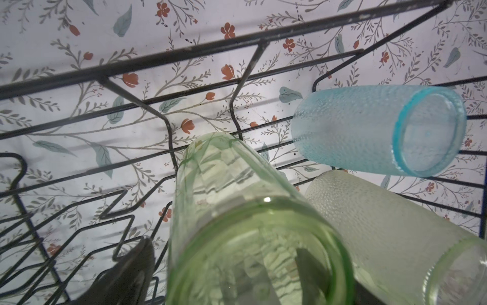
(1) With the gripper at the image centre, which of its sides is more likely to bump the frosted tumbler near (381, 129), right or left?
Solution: Right.
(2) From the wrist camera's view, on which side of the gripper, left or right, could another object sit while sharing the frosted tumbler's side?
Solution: Right.
